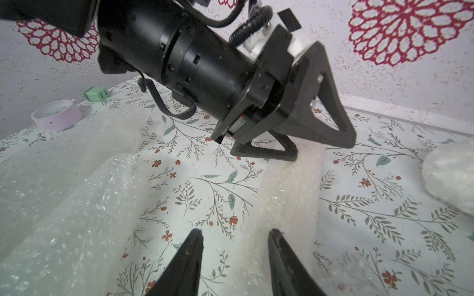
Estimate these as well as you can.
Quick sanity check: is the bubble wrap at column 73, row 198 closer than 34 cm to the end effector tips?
yes
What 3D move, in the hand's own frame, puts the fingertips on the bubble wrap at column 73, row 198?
left: 17.1 cm, down: 3.7 cm, forward: 6.8 cm
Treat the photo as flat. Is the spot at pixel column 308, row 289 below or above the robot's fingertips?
below
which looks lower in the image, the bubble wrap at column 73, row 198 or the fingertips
the fingertips
